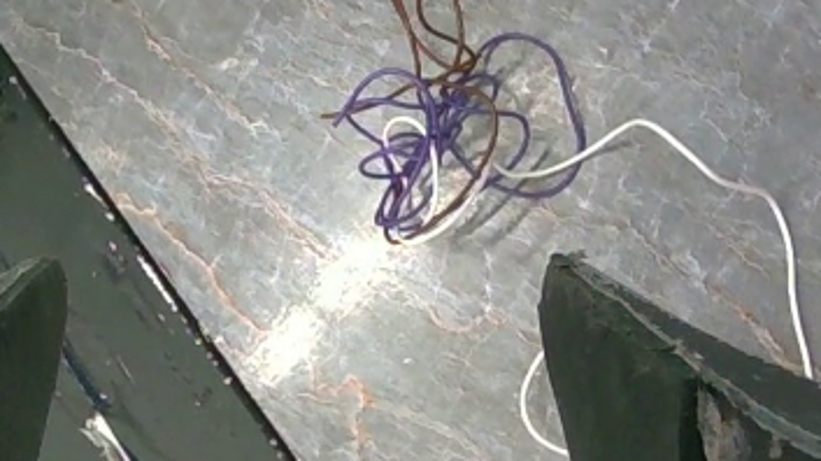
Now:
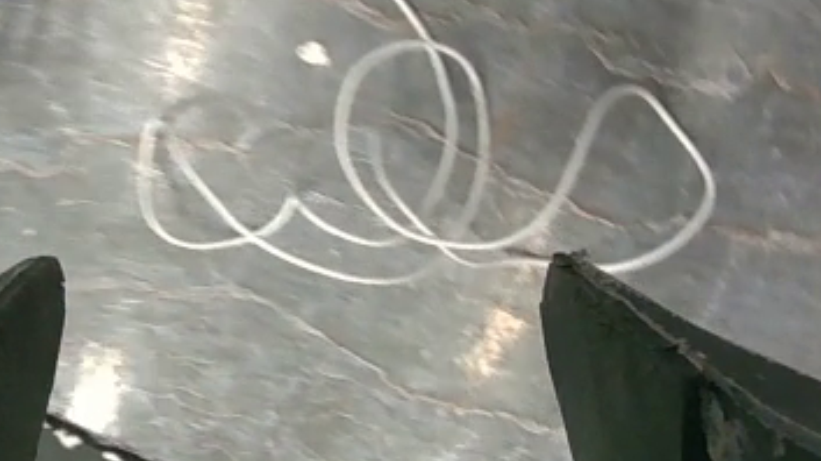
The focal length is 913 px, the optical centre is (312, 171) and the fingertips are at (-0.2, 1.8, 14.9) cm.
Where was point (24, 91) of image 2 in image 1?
[468, 262]
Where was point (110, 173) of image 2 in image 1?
[497, 351]
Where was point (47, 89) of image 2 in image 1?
[488, 270]
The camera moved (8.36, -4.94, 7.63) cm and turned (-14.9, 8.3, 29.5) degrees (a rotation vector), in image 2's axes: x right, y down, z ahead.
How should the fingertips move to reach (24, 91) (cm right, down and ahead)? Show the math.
Same point in image 1: (468, 262)
Lens distortion: small
Corrected for the turn = (468, 262) rotated by (14.9, -8.3, -29.5) degrees = (305, -22)
Shift in x = 305 - 24 = 281 px
Pixels from centre = 305 - 312 = -7 px
Depth = (focal length × move right - pixels from centre × move ahead) / shift = (913 × 8.36 - (-7) × 7.63) / 281 = (7632.68 - (-53.41)) / 281 = 7686.09 / 281 = 27.4 cm
Right of the camera = (x - centre x) × depth / focal length = (24 - 312) × 27.4 / 913 = -8.6 cm
Down from the camera = (y - centre y) × depth / focal length = (91 - 171) × 27.4 / 913 = -2.4 cm
From the fingertips = (right, down, depth) - fingertips = (-8.6, -2.4, 27.4) - (-0.2, 1.8, 14.9) = (-8.4, -4.2, 12.5) cm
If I closed now, would that point be between the fingertips? no
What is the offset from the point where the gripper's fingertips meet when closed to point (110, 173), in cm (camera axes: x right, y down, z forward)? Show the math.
Same point in image 1: (497, 351)
Lens distortion: small
Corrected for the turn = (497, 351) rotated by (14.9, -8.3, -29.5) degrees = (370, 42)
Shift in x = 370 - 110 = 260 px
Pixels from centre = 370 - 312 = 58 px
Depth = (focal length × move right - pixels from centre × move ahead) / shift = (913 × 8.36 - 58 × 7.63) / 260 = (7632.68 - 442.54) / 260 = 7190.14 / 260 = 27.7 cm
Right of the camera = (x - centre x) × depth / focal length = (110 - 312) × 27.7 / 913 = -6.1 cm
Down from the camera = (y - centre y) × depth / focal length = (173 - 171) × 27.7 / 913 = 0.1 cm
From the fingertips = (right, down, depth) - fingertips = (-6.1, 0.1, 27.7) - (-0.2, 1.8, 14.9) = (-5.9, -1.7, 12.8) cm
If I closed now, would that point be between the fingertips? no
